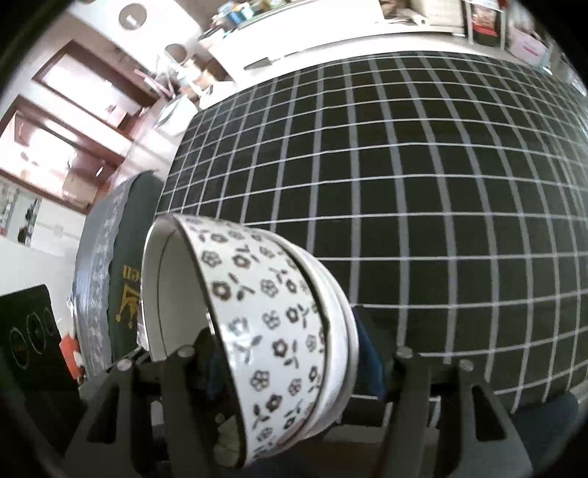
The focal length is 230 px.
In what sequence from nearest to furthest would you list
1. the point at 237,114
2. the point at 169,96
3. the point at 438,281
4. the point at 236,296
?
the point at 236,296, the point at 438,281, the point at 237,114, the point at 169,96

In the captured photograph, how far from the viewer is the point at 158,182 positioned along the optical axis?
2.143 ft

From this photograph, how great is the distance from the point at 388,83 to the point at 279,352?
38.9 cm

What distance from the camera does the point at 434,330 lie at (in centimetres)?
17.1

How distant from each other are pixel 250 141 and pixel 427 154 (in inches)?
10.73

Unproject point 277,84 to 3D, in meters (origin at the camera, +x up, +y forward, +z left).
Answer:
(0.338, 0.367, 0.036)

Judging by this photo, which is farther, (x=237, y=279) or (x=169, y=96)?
(x=169, y=96)

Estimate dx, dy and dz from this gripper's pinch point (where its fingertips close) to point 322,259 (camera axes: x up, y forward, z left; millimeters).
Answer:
(26, 107, -28)

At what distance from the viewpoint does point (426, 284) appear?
0.186 metres

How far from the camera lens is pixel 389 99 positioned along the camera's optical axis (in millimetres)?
253

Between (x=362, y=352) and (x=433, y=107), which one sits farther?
(x=433, y=107)

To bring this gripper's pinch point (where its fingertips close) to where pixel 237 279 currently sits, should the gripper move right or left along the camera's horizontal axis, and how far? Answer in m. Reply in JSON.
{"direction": "left", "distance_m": 0.019}

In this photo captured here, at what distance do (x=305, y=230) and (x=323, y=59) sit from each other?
138.7 cm

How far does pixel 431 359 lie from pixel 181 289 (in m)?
0.221

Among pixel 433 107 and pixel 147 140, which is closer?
pixel 433 107

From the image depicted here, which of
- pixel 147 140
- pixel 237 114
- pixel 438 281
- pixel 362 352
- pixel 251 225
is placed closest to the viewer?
pixel 362 352

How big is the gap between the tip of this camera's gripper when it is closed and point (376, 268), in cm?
11.5

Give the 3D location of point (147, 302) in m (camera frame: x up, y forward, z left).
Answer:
(-0.036, 0.128, 0.103)

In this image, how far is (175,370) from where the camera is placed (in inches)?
2.59

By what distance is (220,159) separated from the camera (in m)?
0.360

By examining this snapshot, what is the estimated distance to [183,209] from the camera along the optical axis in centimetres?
36.7

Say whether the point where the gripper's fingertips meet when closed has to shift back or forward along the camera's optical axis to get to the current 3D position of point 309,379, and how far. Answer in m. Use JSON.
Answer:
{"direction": "back", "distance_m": 0.057}

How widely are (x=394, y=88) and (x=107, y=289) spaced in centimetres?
82.5

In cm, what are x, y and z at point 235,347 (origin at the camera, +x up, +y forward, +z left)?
(-2.7, 5.7, 1.7)

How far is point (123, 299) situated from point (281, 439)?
676mm

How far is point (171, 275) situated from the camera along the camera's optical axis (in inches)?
5.08

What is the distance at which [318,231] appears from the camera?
0.813ft
